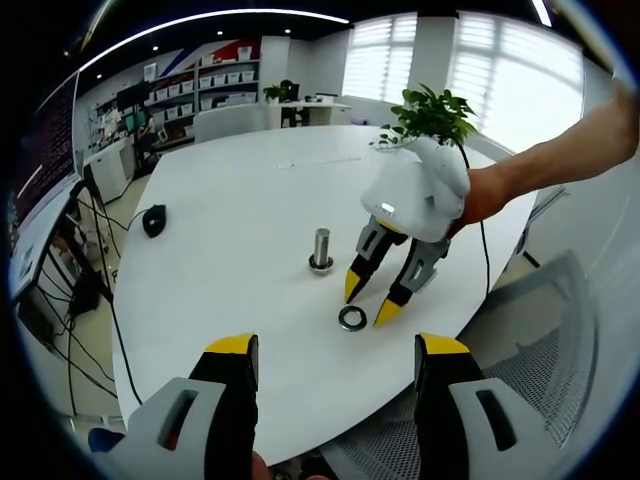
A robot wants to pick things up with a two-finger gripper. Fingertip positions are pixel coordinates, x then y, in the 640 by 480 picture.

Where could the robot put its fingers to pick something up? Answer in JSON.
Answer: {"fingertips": [[308, 252], [335, 251]]}

